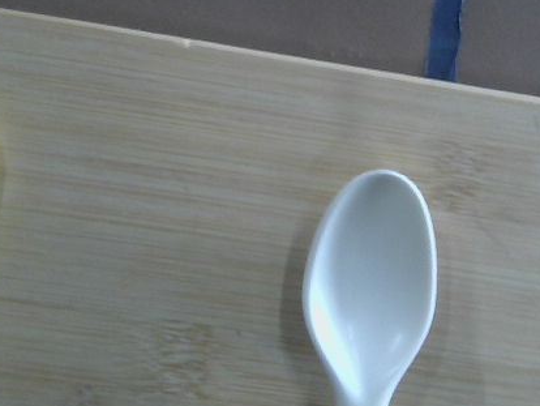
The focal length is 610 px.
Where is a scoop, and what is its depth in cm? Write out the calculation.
Position in the image: (372, 263)
Opposite edges: (304, 308), (433, 308)
Size in the image = 433 − 304 = 129 px
Actual size ≈ 3.3 cm
Distance = focal length × actual size ÷ size in the image = 610 × 3.3 ÷ 129 = 15.6 cm
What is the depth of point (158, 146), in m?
0.160
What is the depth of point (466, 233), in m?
0.164
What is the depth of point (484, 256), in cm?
16.4
